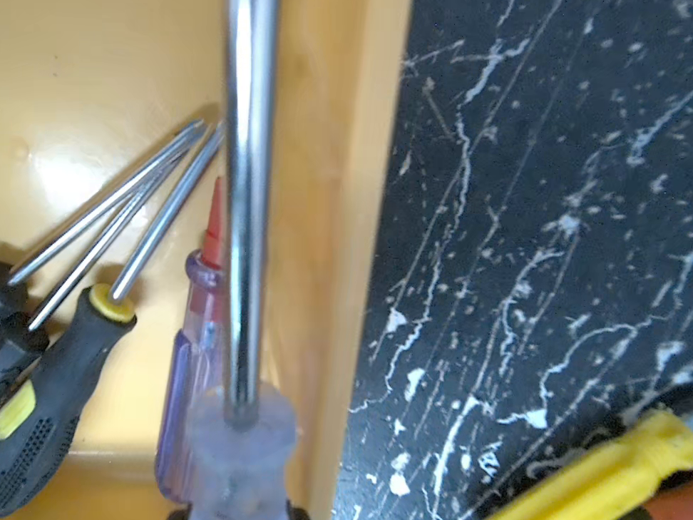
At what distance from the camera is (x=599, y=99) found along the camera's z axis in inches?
6.54

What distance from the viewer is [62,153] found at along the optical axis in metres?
0.13

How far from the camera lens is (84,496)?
152mm

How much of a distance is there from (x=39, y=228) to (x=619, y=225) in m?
0.18

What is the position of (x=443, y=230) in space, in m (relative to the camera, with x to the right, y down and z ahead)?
(0.030, -0.009, 0.167)

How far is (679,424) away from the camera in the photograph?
0.17 metres

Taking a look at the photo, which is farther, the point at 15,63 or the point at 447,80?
the point at 447,80

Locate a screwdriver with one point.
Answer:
[247, 122]

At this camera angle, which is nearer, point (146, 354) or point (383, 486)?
point (146, 354)

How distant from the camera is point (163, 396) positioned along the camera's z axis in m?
0.16

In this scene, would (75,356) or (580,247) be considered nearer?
(75,356)

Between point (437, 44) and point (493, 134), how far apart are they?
0.105 feet

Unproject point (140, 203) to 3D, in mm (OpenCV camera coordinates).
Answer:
(-64, -16, 139)

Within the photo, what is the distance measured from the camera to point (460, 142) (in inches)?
6.49

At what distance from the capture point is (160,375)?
0.16m

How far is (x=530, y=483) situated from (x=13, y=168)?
0.19 meters

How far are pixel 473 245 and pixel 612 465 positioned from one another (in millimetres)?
72

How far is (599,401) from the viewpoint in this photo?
0.578ft
